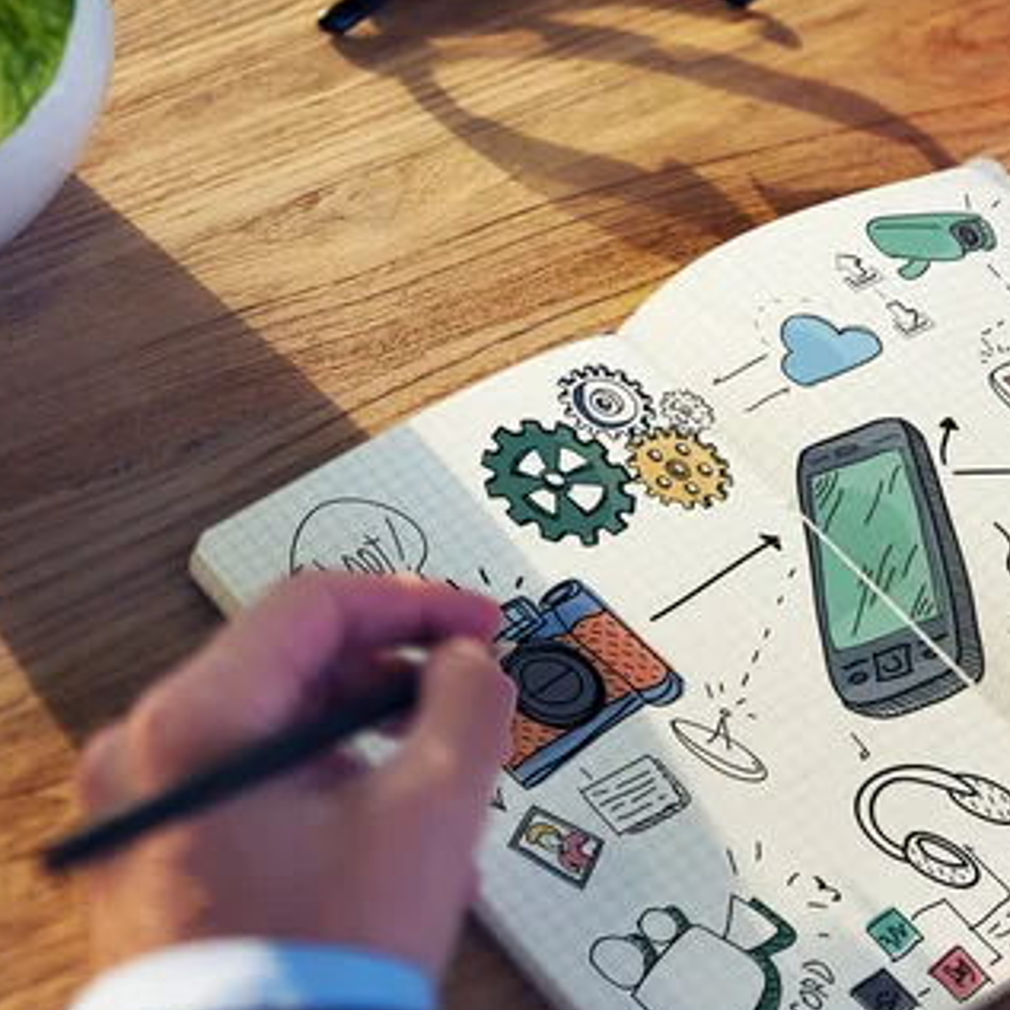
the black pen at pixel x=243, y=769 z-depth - 69 cm
